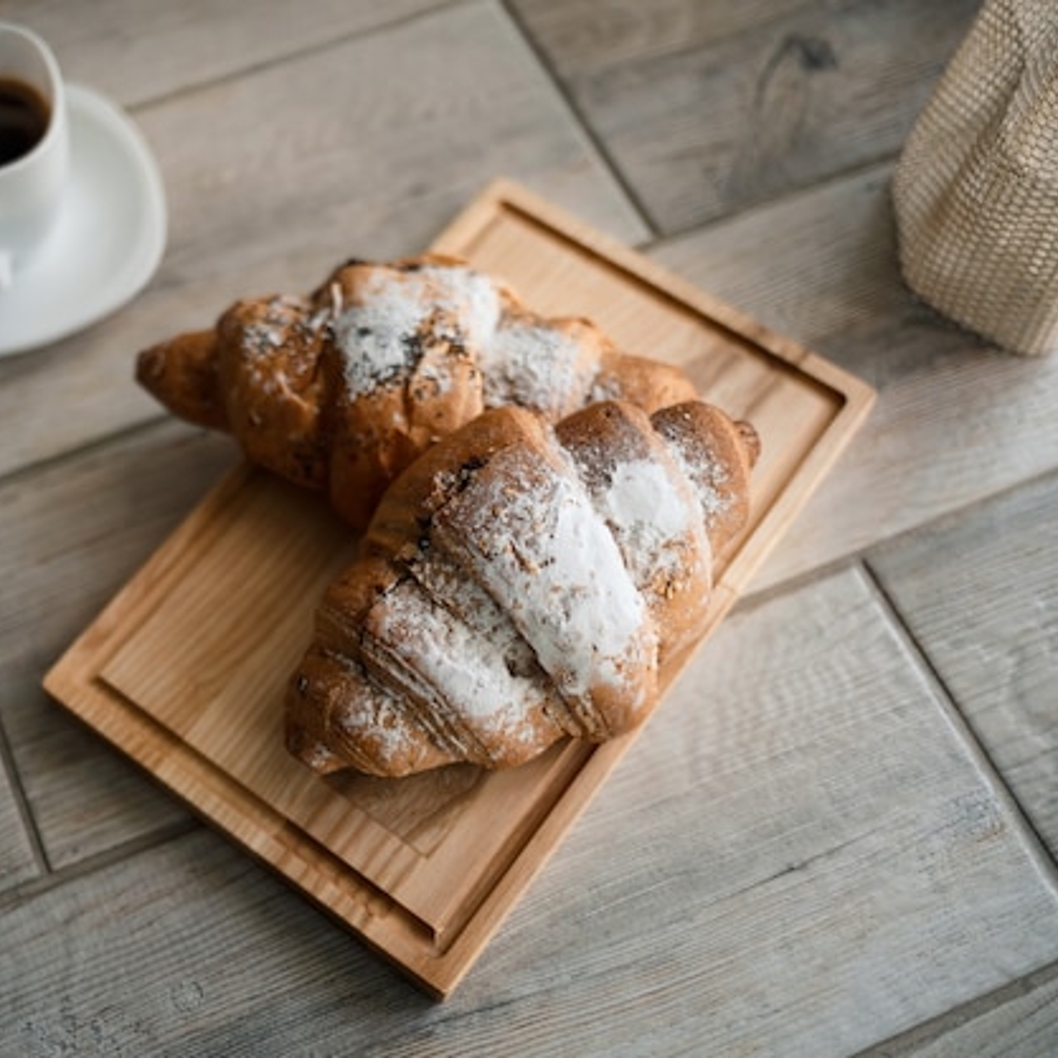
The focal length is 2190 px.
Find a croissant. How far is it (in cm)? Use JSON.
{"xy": [386, 371], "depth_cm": 61.1}
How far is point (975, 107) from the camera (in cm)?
65.6
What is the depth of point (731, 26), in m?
0.768
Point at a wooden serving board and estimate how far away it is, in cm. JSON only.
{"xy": [282, 561], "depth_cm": 65.9}
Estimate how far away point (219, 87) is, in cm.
76.9
